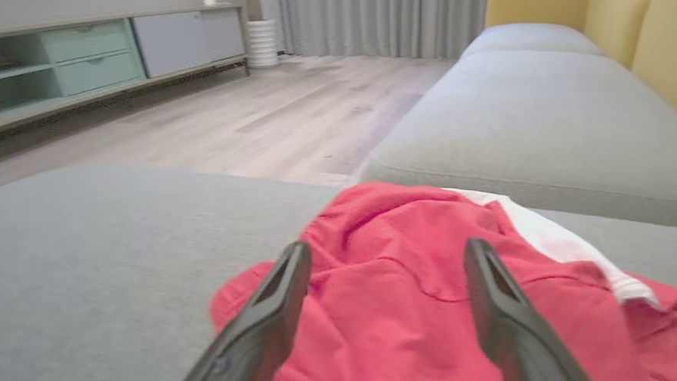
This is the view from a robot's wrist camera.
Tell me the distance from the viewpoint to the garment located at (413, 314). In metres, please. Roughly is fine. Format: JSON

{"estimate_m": 0.19}

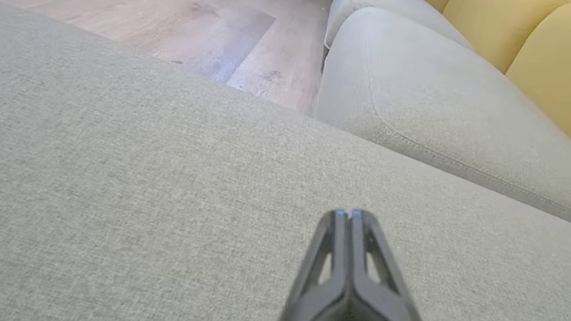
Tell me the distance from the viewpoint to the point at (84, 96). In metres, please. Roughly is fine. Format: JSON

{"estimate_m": 0.32}

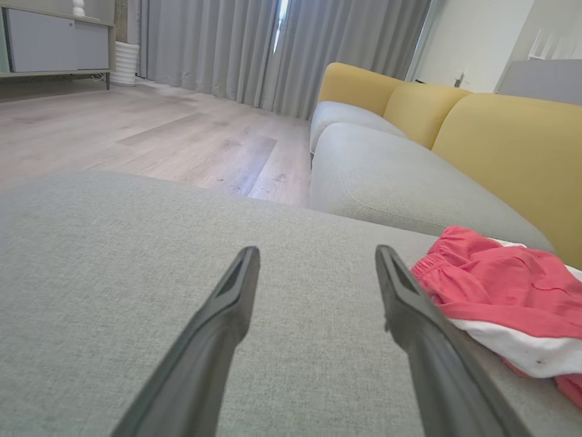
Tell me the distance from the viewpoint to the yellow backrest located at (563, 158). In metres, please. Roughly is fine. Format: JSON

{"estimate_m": 0.74}

